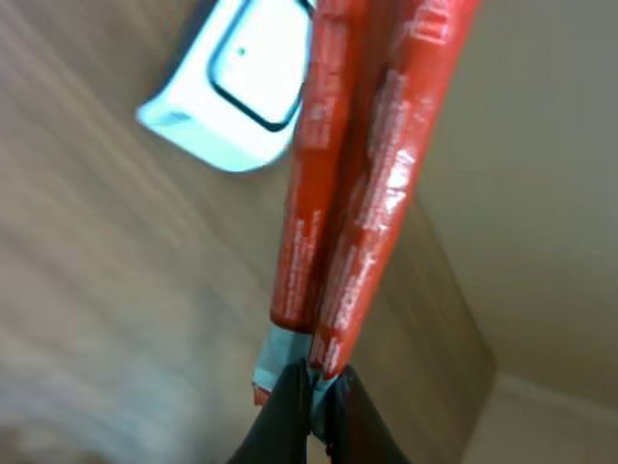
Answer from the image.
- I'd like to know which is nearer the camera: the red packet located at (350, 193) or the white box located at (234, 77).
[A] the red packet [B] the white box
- [A] the red packet
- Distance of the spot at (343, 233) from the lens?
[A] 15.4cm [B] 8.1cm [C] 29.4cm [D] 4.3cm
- [B] 8.1cm
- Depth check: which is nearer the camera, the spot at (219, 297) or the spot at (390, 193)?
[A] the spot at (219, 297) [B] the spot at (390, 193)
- [B] the spot at (390, 193)
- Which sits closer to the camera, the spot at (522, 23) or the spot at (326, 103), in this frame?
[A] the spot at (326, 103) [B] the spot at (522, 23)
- [A] the spot at (326, 103)
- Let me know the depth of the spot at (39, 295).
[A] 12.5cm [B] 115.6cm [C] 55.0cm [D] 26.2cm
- [D] 26.2cm
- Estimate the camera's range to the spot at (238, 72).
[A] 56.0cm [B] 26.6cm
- [B] 26.6cm
